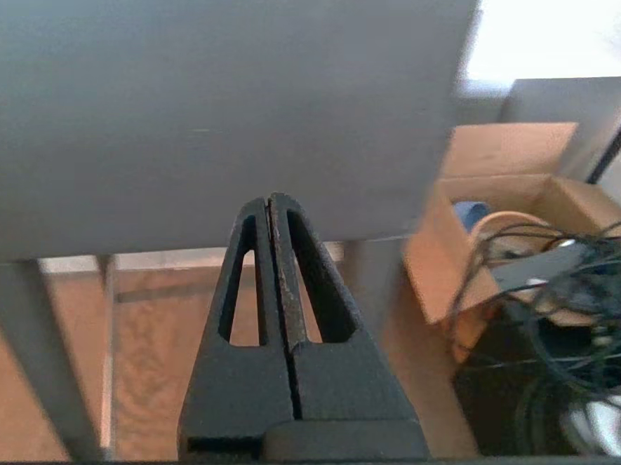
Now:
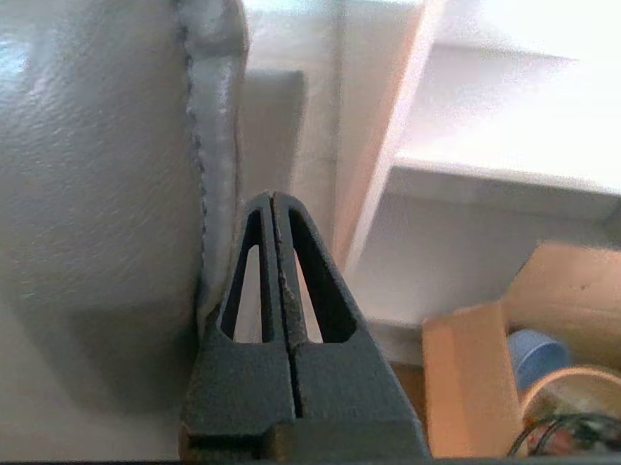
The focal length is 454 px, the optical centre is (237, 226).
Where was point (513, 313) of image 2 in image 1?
[450, 191]
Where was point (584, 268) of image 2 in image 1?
[484, 141]
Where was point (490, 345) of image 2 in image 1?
[443, 212]
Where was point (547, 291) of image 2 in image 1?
[467, 166]
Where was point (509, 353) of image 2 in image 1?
[456, 212]
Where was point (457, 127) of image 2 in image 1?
hidden
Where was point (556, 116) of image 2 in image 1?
hidden
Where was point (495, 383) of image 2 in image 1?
[454, 234]
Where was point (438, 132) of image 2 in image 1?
hidden
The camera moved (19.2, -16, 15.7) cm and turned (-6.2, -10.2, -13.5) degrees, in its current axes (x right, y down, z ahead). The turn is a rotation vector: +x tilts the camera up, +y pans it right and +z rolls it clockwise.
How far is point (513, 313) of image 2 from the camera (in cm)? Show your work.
Match in image 1: (450, 191)
Lens distortion: small
With the camera's turn undone = (450, 191) rotated by (6.2, 10.2, 13.5) degrees = (570, 202)
Shift in y = 202 - 313 = -111 px
Pixels from centre = 202 - 226 = -24 px
Depth = (focal length * move down - pixels from centre * move ahead) / shift = (454 * (-16) - (-24) * 15.7) / (-111) = (-7264 - (-376.8)) / (-111) = -6887.2 / (-111) = 62.0 cm
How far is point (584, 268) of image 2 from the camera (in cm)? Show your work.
Match in image 1: (484, 141)
Lens distortion: small
With the camera's turn undone = (484, 141) rotated by (6.2, 10.2, 13.5) degrees = (630, 155)
Shift in y = 155 - 268 = -113 px
Pixels from centre = 155 - 226 = -71 px
Depth = (focal length * move down - pixels from centre * move ahead) / shift = (454 * (-16) - (-71) * 15.7) / (-113) = (-7264 - (-1114.7)) / (-113) = -6149.3 / (-113) = 54.4 cm
